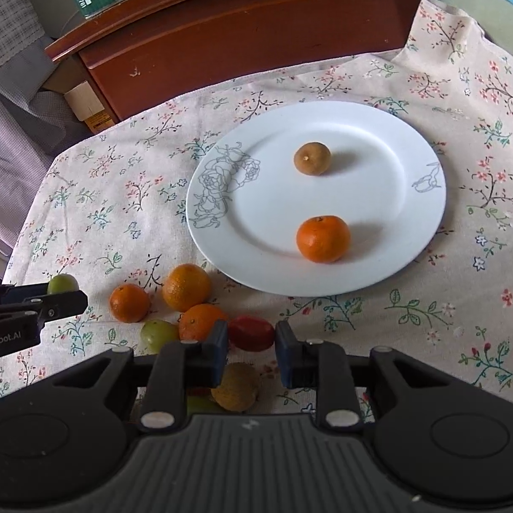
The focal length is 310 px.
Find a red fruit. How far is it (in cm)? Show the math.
Location: (251, 331)
Edge pixels: (251, 316), (251, 352)
Size in the image = 352 − 316 = 36 px
Actual size ≈ 1.6 cm
Depth = focal length × actual size / size in the image = 310 × 1.6 / 36 = 13.8 cm
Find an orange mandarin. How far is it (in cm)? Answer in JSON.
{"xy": [323, 239], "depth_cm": 18.3}
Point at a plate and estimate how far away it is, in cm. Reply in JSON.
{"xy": [253, 240], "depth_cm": 22.6}
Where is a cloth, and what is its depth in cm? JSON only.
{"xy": [485, 290], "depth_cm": 16.0}
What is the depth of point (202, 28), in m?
0.29
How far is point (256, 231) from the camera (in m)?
0.23
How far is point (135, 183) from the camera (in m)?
0.32
